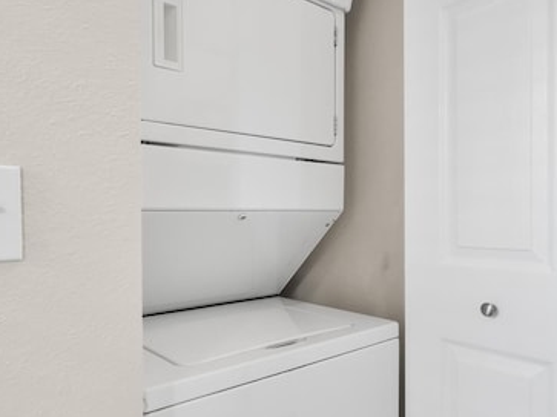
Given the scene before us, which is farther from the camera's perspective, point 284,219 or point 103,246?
point 284,219

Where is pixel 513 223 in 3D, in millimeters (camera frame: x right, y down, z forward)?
(612, 39, 1257)

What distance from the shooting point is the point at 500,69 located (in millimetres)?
1284

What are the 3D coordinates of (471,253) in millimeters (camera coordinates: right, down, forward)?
(540, 127, 1349)

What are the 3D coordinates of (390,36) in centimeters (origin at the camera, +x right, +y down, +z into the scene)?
(36, -55, 159)

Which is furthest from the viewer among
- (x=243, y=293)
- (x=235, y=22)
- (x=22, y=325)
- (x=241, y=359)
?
(x=243, y=293)

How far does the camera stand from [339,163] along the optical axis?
5.41 ft

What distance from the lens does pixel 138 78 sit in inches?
33.3

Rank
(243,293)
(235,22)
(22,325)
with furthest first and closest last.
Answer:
1. (243,293)
2. (235,22)
3. (22,325)

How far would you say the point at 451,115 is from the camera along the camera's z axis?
1.39 m

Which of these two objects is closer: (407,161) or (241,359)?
(241,359)

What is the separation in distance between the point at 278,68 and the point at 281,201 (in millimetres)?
392

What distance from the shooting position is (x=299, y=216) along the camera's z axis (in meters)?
1.59

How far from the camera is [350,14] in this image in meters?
1.73

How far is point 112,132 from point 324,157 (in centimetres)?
89

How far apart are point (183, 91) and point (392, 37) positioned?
0.73 meters

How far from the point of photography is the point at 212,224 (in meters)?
1.42

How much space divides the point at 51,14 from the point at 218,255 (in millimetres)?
916

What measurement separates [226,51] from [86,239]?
75 centimetres

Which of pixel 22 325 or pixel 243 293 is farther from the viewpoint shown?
pixel 243 293

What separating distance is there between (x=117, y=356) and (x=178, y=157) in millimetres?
590

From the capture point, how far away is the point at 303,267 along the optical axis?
190 centimetres

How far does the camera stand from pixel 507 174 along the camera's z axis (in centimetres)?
127
